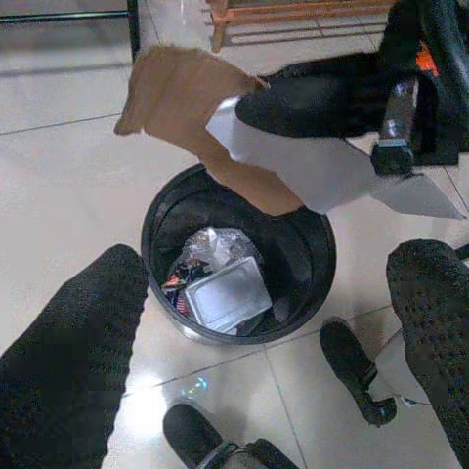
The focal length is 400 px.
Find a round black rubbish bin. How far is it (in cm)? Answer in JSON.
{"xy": [294, 243], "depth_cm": 61.7}
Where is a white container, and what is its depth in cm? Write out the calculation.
Position in the image: (230, 297)
Edges: (195, 315), (262, 281)
Apparent size = √((262 − 195)² + (315 − 281)²) = 75 px
Actual size ≈ 13.2 cm
Distance from the camera = focal length × actual size / apparent size = 400 × 13.2 / 75 = 70.4 cm
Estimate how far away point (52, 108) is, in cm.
79.6
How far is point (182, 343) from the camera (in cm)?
67.6
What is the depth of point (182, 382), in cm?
65.3
